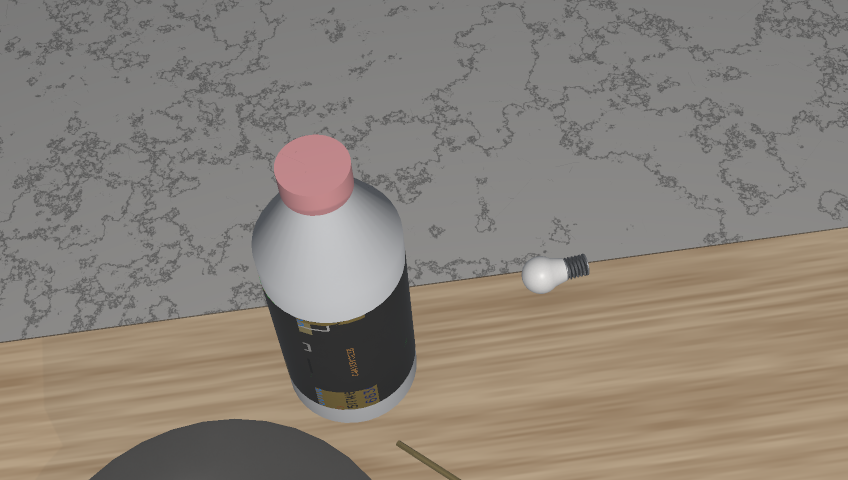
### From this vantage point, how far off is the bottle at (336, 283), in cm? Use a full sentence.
The bottle at (336, 283) has a depth from the camera of 47.3 cm.

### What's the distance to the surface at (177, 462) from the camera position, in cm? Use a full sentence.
The scene depth at the surface at (177, 462) is 55.2 cm.

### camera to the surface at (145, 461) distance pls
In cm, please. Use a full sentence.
From the viewpoint of this photo, the surface at (145, 461) is 55.1 cm away.

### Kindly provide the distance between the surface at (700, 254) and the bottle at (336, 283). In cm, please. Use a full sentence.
The surface at (700, 254) and the bottle at (336, 283) are 23.2 cm apart.

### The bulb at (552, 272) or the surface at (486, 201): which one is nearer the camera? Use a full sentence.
In this photo, of the bulb at (552, 272) and the surface at (486, 201), the one closer to the camera is the bulb at (552, 272).

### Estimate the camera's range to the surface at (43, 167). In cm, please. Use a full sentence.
The photo places the surface at (43, 167) at a depth of 152.7 cm.

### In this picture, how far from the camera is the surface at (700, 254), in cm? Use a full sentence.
Along the camera's viewing axis, the surface at (700, 254) is 61.8 cm out.

